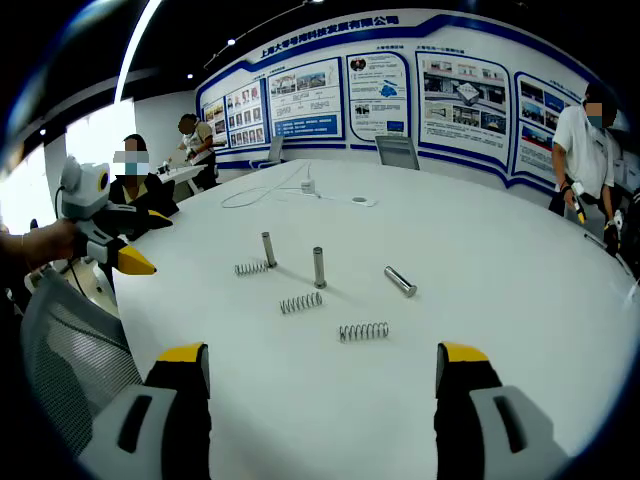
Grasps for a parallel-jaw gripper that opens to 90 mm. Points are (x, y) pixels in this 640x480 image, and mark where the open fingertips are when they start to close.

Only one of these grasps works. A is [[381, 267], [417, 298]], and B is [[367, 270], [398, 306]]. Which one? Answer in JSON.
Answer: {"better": "A", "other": "misses"}

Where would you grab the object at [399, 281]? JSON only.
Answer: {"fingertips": [[380, 268], [419, 296]]}

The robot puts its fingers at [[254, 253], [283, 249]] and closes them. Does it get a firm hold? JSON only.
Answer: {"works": true}

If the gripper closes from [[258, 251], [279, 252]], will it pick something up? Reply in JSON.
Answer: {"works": true}

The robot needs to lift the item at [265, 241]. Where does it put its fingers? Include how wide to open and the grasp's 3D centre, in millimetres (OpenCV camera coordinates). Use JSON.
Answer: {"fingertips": [[259, 248], [279, 254]], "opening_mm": 42, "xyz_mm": [-83, 6, 313]}

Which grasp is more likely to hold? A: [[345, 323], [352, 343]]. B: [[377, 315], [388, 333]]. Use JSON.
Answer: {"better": "A", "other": "slips"}

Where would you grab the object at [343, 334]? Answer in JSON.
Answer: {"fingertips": [[330, 331], [395, 329]]}

